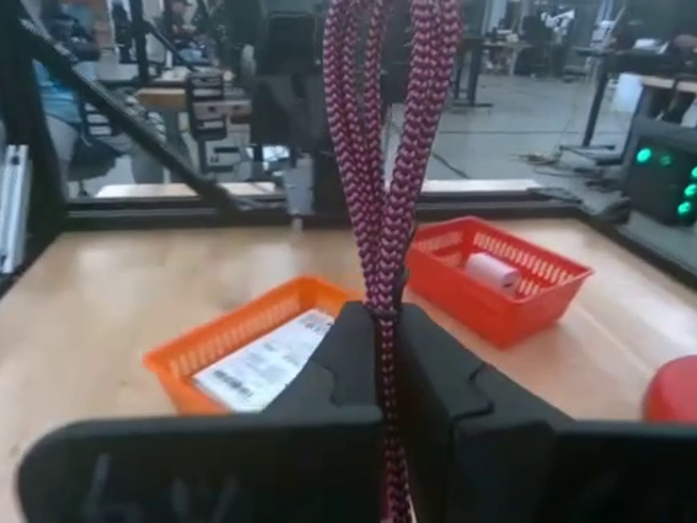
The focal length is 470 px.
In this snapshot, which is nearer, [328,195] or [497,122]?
[328,195]

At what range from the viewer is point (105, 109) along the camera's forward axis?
53.0cm

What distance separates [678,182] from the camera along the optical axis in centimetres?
306.9

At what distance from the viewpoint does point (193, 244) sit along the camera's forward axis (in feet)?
1.86

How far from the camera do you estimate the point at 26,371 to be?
35.2cm

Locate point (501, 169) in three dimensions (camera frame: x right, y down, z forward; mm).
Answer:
(1200, -725, 3710)

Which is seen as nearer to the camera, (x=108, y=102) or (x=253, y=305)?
(x=253, y=305)

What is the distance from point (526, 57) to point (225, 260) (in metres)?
5.13

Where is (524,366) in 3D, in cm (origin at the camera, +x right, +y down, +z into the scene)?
(14.4, 8.6, 38.8)

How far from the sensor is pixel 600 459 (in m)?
0.04

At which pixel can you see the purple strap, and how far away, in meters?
[405,160], 0.097 meters

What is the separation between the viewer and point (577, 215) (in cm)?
70.6

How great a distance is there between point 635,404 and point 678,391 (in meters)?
0.03

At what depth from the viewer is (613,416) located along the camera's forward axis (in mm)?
342

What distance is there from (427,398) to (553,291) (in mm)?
366

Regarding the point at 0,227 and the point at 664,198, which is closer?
the point at 0,227

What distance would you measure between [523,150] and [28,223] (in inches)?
170.87

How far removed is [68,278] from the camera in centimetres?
48.1
